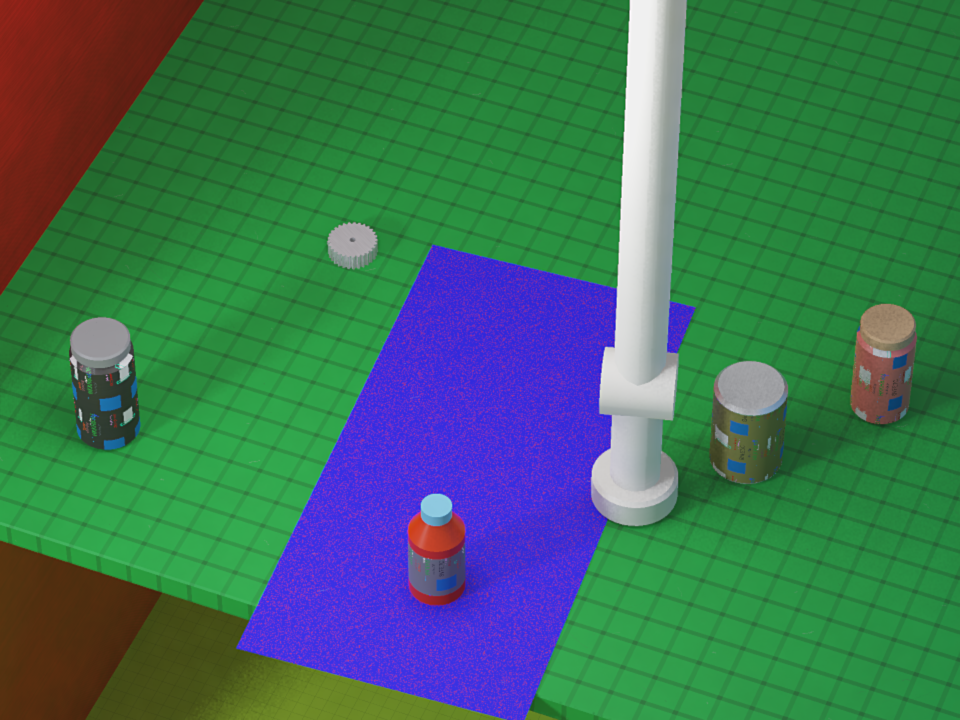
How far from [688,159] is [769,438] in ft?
1.579

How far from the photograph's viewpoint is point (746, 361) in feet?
13.099

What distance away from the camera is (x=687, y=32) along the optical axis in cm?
449.6

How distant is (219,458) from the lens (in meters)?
4.050

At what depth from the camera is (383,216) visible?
429.2 centimetres

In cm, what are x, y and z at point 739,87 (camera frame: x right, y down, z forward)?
(28.8, -30.3, 443.4)

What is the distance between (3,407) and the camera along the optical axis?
4098mm

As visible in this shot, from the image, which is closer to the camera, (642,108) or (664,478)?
(642,108)

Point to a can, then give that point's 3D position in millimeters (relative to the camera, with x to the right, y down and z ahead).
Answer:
(748, 422), at (266, 62, 3955)

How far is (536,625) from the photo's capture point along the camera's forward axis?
12.787 ft

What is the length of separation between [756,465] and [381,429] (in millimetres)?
387

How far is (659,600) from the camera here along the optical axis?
12.865 feet

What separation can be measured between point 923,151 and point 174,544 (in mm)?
973

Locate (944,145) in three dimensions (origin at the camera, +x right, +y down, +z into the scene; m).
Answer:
(0.509, -0.235, 4.370)

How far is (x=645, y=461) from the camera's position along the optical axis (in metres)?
3.941

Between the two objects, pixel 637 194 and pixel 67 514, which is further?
pixel 67 514

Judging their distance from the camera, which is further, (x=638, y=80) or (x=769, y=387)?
(x=769, y=387)

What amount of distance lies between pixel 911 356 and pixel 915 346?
0.036 ft

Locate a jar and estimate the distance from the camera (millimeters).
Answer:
[104, 383], 3979 millimeters
